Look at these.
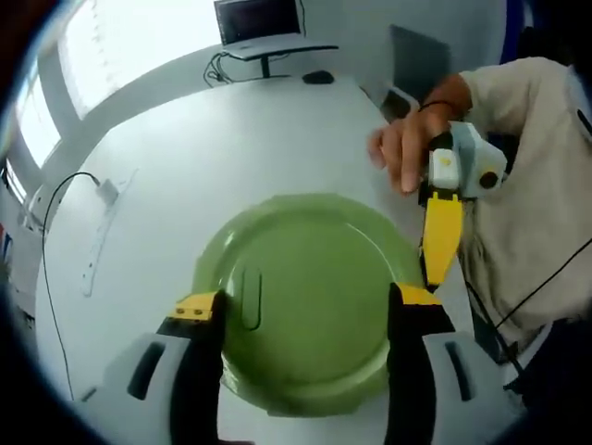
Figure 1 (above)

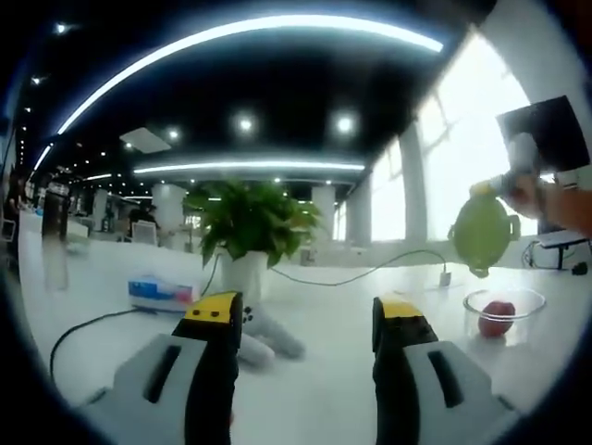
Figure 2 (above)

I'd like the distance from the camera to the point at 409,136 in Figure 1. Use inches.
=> Approx. 5.6in
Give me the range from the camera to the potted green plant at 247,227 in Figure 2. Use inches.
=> Approx. 16.1in
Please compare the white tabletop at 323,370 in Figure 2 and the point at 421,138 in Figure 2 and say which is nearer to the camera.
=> The white tabletop at 323,370 in Figure 2
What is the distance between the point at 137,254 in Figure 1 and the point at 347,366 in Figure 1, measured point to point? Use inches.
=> Approx. 11.6in
